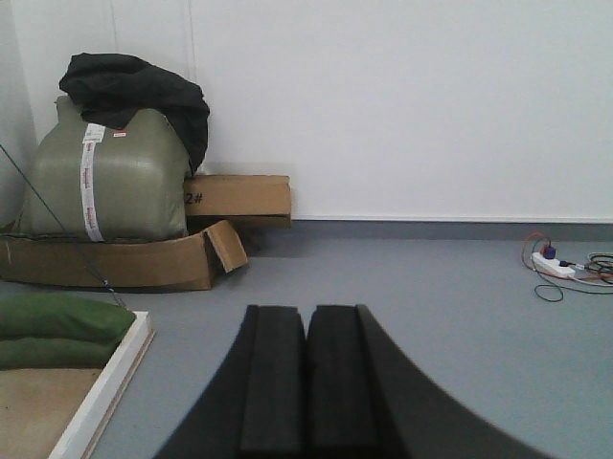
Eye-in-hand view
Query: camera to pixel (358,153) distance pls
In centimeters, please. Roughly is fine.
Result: 226 cm
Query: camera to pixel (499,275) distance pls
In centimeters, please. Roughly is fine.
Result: 204 cm
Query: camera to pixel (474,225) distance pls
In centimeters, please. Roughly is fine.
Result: 236 cm
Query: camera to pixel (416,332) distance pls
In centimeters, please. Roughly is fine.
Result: 165 cm
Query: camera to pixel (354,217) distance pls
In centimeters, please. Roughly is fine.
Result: 237 cm
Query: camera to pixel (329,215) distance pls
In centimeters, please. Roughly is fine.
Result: 237 cm
